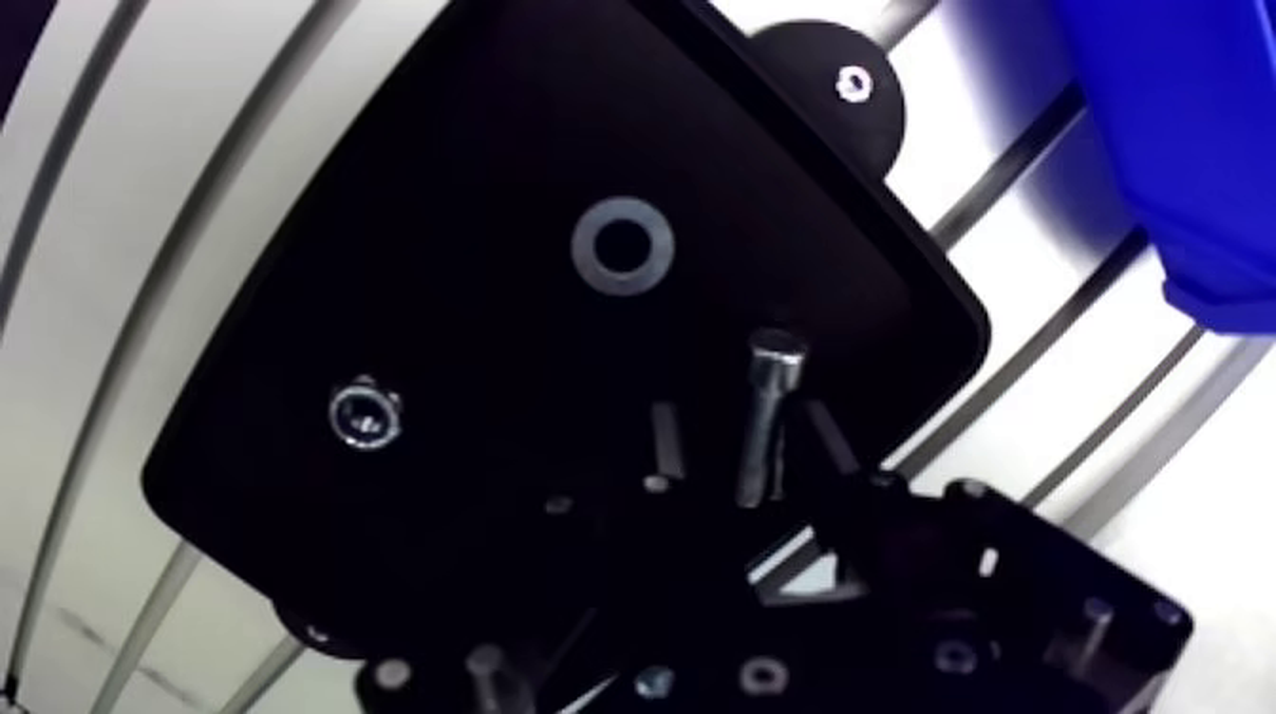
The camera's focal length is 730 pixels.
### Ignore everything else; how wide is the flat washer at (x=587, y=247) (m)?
0.024 m

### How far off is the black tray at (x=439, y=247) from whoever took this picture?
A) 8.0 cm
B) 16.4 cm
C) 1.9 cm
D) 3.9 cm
B) 16.4 cm

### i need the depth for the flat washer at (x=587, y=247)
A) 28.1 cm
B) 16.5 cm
B) 16.5 cm

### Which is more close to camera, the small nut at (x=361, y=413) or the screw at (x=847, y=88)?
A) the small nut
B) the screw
B) the screw

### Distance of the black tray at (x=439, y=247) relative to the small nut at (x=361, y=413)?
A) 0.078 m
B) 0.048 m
B) 0.048 m

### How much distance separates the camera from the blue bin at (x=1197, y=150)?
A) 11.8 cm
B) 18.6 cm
A) 11.8 cm

